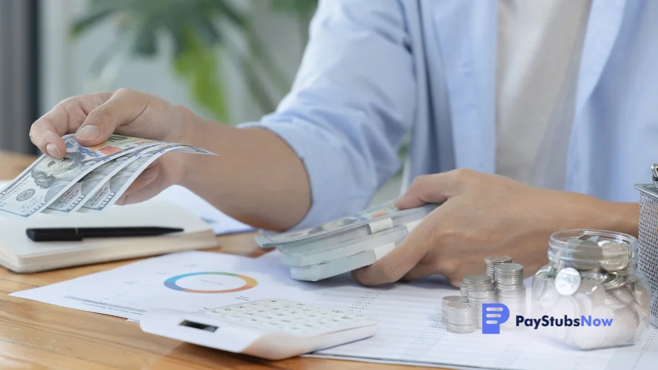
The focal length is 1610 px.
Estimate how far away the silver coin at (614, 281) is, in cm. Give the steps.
Opposite edges: (601, 282), (627, 281)
Real span: about 2.1 cm
Span in the image = sqrt((627 - 601)^2 + (282 - 281)^2) = 26 px
Depth = focal length * real span / span in the image = 1610 * 2.1 / 26 = 130.0 cm
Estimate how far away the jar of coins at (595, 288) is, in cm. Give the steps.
Opposite edges: (531, 288), (650, 288)
Real span: about 9.7 cm
Span in the image = 650 - 531 = 119 px
Depth = focal length * real span / span in the image = 1610 * 9.7 / 119 = 131.2 cm
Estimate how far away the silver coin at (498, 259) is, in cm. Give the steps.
Opposite edges: (484, 261), (512, 258)
Real span: about 2.5 cm
Span in the image = sqrt((512 - 484)^2 + (261 - 258)^2) = 28 px
Depth = focal length * real span / span in the image = 1610 * 2.5 / 28 = 143.8 cm
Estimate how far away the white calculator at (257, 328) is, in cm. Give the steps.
Opposite edges: (149, 310), (369, 337)
Real span: about 18.3 cm
Span in the image = sqrt((369 - 149)^2 + (337 - 310)^2) = 222 px
Depth = focal length * real span / span in the image = 1610 * 18.3 / 222 = 132.7 cm
